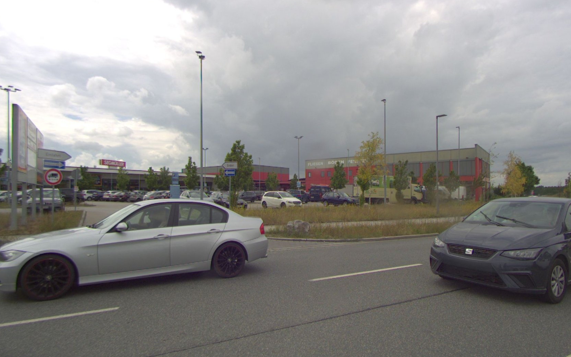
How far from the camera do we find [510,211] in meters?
6.49

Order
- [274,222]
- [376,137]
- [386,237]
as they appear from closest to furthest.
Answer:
[274,222], [386,237], [376,137]

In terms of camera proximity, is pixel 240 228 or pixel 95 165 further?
pixel 95 165

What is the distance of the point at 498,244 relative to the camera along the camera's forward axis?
476 cm

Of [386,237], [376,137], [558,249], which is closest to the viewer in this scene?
[558,249]

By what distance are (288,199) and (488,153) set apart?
22.1 m

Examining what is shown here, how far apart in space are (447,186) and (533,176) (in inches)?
1442

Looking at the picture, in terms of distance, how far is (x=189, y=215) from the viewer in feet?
22.9

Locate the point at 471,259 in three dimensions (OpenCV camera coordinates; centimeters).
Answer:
(278, 116, 504)

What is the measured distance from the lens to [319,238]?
11.3 meters

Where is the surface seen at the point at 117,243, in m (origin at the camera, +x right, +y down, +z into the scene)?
(-2.62, 0.98, 5.18)

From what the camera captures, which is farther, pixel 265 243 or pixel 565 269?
pixel 265 243

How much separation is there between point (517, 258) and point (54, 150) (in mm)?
14456

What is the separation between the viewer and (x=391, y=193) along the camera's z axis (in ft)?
130

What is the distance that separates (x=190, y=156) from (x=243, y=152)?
24438mm

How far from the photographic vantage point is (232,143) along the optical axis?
23.5 meters

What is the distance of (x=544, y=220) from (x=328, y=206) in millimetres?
18133

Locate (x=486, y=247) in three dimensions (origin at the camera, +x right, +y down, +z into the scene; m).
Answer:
(2.91, 0.97, 4.90)

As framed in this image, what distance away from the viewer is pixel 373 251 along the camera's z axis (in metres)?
8.62

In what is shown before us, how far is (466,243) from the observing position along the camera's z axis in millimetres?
5092

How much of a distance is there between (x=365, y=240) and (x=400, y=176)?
2554cm

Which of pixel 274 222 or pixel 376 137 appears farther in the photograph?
pixel 376 137

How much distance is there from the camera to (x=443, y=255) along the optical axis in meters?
5.15
